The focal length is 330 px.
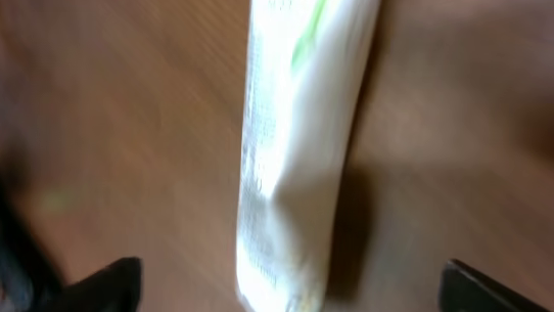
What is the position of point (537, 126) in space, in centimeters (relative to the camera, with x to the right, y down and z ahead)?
(9.8, -1.1, 11.9)

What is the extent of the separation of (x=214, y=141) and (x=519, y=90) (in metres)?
0.16

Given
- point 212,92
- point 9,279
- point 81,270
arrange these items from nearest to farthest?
point 212,92 → point 81,270 → point 9,279

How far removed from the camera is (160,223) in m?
0.25

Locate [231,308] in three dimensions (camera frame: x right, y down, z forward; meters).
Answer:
(-0.030, 0.103, 0.225)

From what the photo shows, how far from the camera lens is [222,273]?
0.734 feet

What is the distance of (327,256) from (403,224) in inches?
1.67

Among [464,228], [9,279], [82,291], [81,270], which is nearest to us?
[82,291]

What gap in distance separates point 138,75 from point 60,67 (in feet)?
0.33

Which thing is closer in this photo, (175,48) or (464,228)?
(464,228)

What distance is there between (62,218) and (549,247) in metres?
0.38

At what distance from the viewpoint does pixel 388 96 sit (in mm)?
146

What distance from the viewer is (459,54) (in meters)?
0.13

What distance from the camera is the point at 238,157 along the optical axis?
197 millimetres

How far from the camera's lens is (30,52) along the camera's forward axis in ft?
0.99

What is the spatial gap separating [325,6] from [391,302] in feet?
0.46

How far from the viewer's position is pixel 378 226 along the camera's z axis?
0.524 feet

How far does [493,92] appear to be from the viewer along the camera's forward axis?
0.12 meters

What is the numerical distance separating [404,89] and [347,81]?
0.085 ft

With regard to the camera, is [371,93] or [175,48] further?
[175,48]

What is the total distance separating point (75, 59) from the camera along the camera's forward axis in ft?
0.88

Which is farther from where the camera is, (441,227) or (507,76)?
(441,227)

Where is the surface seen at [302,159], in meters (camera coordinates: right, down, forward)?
(0.011, 0.001, 0.149)
